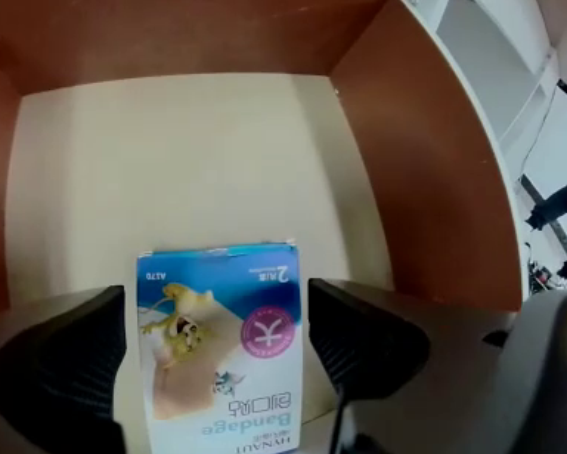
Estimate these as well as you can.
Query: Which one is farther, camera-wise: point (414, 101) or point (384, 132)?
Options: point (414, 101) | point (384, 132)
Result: point (384, 132)
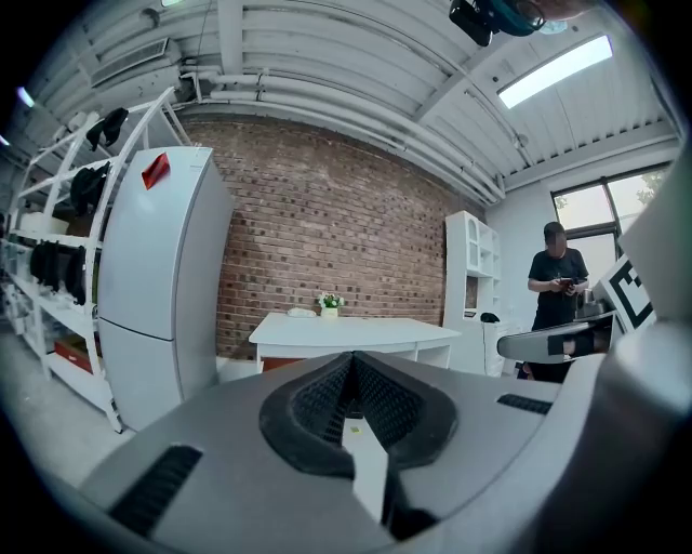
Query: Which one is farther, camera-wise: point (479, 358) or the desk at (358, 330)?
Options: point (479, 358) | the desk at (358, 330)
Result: point (479, 358)
